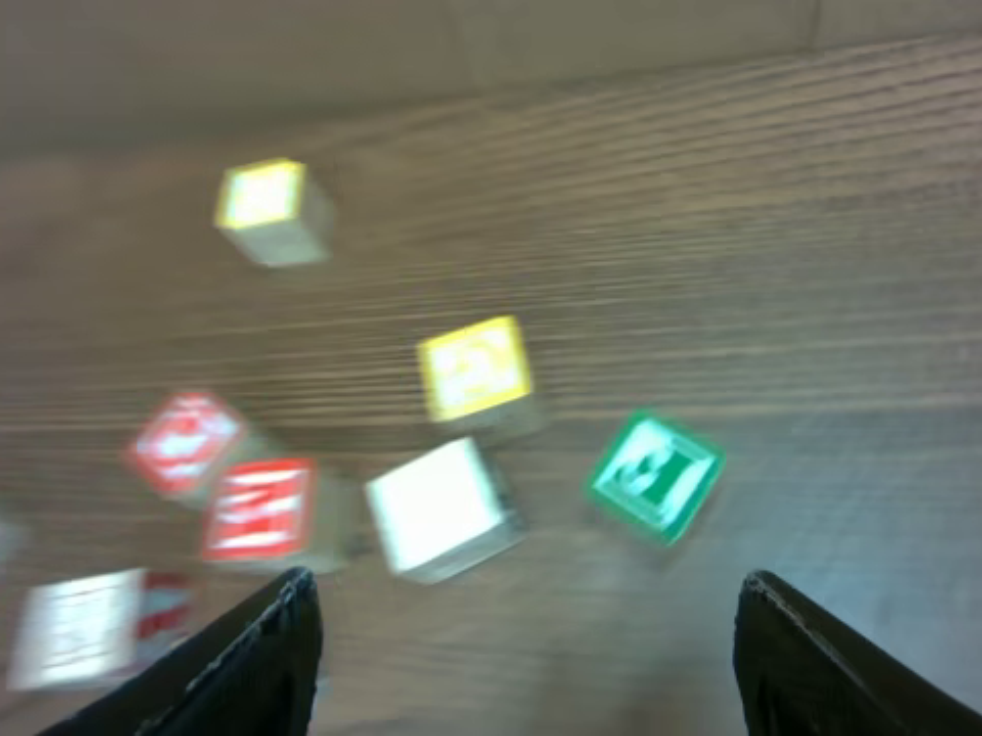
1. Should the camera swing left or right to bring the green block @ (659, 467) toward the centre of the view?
right
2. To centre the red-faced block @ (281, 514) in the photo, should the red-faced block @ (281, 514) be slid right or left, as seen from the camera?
right
